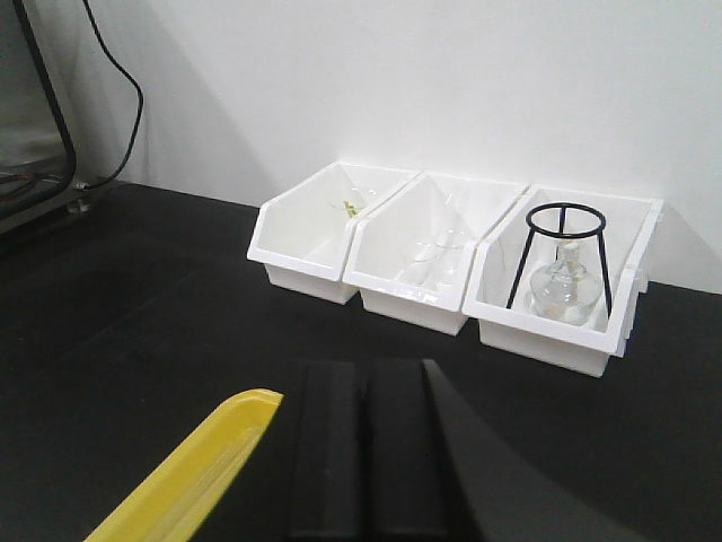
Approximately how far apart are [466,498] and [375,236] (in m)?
0.64

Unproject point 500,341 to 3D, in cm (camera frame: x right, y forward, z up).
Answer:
(15.5, 61.9, -9.7)

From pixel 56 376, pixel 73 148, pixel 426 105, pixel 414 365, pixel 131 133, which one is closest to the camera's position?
pixel 414 365

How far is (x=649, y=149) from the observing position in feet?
2.13

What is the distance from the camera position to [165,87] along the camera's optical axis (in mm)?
1042

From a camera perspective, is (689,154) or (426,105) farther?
(426,105)

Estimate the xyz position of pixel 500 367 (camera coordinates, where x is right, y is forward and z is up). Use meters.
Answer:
(0.151, 0.603, -0.123)

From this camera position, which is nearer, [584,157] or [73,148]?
[584,157]

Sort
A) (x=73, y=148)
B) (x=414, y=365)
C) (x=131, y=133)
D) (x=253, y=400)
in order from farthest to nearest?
(x=131, y=133), (x=73, y=148), (x=253, y=400), (x=414, y=365)

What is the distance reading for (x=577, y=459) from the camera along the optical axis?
0.49 metres

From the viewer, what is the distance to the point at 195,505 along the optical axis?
1.600 ft

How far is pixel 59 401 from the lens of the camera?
630 mm

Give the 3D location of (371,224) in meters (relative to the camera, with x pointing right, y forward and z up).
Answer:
(0.014, 0.703, 0.038)

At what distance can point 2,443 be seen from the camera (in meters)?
0.58

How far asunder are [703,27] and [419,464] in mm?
644

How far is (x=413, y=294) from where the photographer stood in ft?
2.08

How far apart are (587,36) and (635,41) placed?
0.05 metres

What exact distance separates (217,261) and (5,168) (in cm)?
45.3

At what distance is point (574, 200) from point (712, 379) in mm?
258

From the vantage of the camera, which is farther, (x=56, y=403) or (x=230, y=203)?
(x=230, y=203)

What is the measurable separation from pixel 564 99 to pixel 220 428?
0.54 meters

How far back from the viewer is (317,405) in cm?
9.7

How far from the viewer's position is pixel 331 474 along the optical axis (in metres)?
0.08
